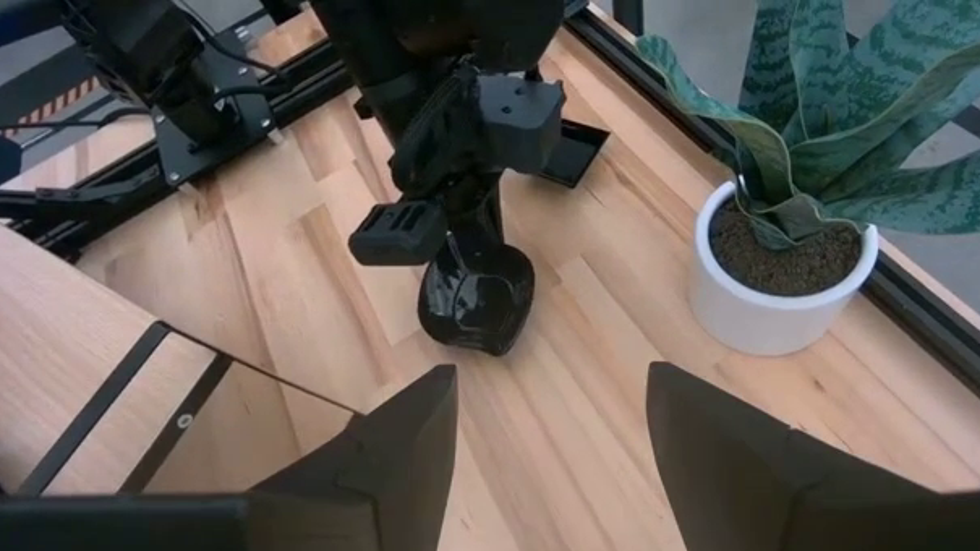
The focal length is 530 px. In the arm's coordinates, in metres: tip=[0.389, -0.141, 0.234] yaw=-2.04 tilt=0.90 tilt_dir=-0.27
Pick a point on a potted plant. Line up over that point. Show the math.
Potted plant: pixel (841, 107)
Spot straight below the gripper: (625, 522)
Gap right in the picture ≈ 0.119 m
Gap up in the picture ≈ 0.148 m
Picture right, in the arm's axes = (cos(yaw), sin(yaw)) = (cos(-2.04), sin(-2.04)) = (-0.452, -0.892)
Picture up, in the arm's axes = (-sin(yaw), cos(yaw)) = (0.892, -0.452)
Move = gap right × picture right + gap up × picture up = 0.119 × (-0.452, -0.892) + 0.148 × (0.892, -0.452) = (0.078, -0.173) m
New position = tip + move = (0.389, -0.141) + (0.078, -0.173) = (0.467, -0.314) m
Distance to move = √(0.078² + (-0.173)²) = 0.190 m
Lined up to begin with (within 0.02 m)? 0.190 ≥ 0.02, so no
